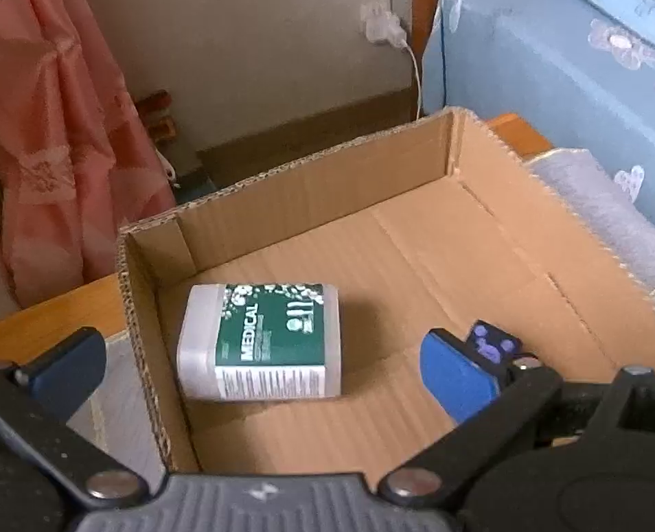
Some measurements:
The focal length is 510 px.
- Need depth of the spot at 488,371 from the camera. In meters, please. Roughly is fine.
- ~0.11 meters
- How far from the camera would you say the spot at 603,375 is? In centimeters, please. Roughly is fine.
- ~28 centimeters
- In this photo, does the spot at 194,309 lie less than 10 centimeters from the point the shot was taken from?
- No
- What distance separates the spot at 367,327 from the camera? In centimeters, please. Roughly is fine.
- ~31 centimeters
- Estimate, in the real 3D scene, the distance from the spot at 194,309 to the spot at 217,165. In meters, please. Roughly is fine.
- ~1.02 meters
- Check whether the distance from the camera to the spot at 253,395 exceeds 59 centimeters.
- No
